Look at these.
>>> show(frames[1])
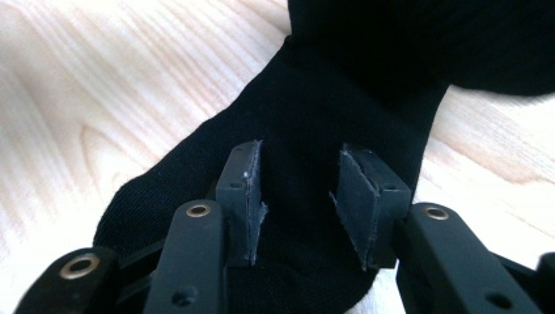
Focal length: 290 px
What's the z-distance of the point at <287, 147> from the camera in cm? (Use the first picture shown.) 10.9 cm.
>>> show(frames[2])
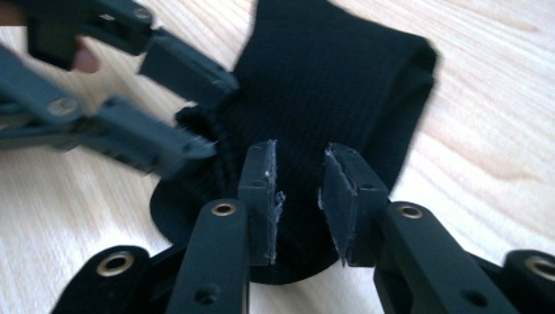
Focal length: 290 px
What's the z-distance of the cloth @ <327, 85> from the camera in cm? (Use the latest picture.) 11.4 cm.
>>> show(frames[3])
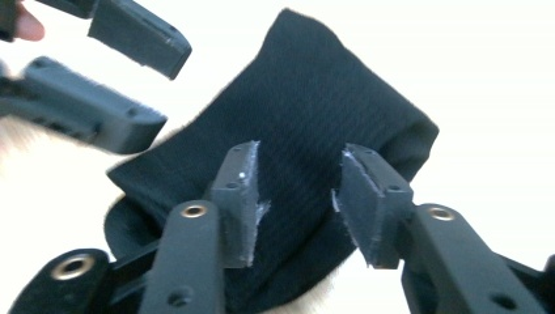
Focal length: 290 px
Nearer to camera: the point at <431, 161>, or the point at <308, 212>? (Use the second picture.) The point at <308, 212>.
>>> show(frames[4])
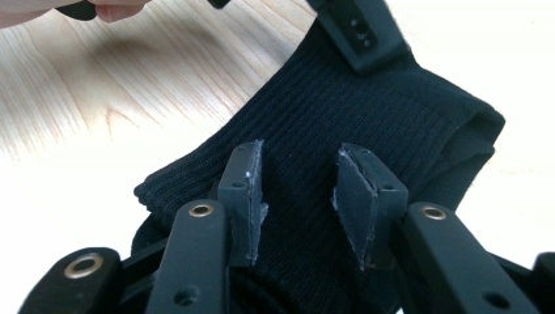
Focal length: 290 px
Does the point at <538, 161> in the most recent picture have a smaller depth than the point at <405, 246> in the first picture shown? No.
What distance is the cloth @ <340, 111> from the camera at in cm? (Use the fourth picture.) 11.5 cm.
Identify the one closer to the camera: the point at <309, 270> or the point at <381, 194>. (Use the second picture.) The point at <381, 194>.
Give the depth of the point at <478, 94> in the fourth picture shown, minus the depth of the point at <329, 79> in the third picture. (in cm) 2.2 cm.
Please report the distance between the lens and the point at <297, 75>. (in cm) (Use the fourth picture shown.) 12.3 cm.
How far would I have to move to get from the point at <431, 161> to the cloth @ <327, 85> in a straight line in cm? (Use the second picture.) 6.3 cm.
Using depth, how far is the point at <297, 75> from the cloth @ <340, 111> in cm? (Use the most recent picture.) 2.5 cm.
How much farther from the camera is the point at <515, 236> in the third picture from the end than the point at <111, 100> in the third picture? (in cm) 2.6 cm.
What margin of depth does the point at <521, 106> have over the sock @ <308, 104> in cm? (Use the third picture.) 3.9 cm.
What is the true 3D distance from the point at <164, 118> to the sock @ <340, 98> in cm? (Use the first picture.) 7.9 cm.
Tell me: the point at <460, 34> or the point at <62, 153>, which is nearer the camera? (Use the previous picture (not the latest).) The point at <62, 153>.
